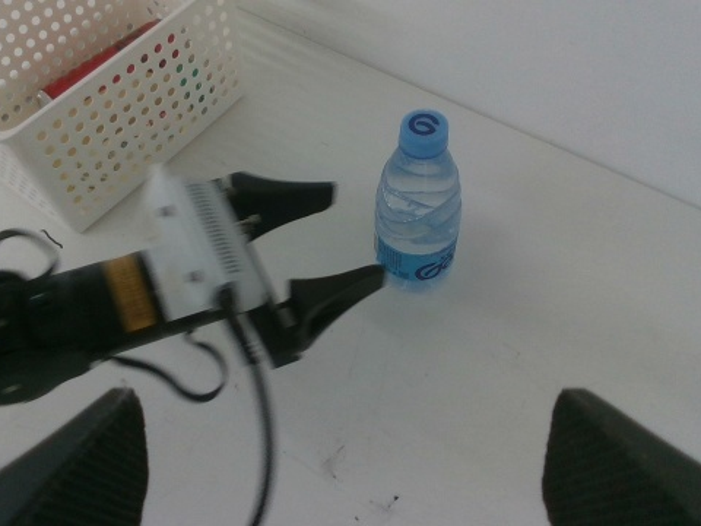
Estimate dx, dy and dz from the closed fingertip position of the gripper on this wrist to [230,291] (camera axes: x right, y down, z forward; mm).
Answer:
(-60, -17, 211)

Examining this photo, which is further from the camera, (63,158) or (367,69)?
(367,69)

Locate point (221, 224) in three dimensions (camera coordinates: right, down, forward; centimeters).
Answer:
(-6.7, -2.0, 34.0)

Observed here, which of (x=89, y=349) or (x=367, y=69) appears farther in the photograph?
(x=367, y=69)

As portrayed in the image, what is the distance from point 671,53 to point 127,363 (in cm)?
48.3

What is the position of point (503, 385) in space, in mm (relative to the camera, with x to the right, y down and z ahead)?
(116, 93, 512)

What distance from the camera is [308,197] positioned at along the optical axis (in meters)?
0.461

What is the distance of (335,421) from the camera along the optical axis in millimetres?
500

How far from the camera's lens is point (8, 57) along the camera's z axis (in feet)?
2.051

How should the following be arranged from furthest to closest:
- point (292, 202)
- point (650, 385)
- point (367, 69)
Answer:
point (367, 69) → point (650, 385) → point (292, 202)

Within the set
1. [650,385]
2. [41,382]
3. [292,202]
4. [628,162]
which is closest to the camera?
[41,382]

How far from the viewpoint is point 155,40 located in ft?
1.764

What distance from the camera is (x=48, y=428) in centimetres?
50.6

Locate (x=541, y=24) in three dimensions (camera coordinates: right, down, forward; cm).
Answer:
(15.6, -19.6, 55.5)

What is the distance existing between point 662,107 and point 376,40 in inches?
11.08

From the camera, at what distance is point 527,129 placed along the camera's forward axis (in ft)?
2.116

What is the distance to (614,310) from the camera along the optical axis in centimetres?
54.3

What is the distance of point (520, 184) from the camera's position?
24.23 inches

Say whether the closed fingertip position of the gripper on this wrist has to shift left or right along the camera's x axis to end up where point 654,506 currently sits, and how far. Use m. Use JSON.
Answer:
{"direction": "right", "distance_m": 0.039}

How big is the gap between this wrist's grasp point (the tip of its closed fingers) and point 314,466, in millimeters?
383

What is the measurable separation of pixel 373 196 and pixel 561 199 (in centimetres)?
16.8

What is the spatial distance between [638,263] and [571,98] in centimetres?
15.3

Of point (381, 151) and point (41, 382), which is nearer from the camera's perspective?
point (41, 382)

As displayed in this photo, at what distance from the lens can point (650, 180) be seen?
604mm

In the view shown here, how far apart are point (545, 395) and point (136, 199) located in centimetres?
40.3

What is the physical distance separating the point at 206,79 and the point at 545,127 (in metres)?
0.323

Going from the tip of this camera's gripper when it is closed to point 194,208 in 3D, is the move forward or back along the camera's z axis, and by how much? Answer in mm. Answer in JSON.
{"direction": "forward", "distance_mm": 215}
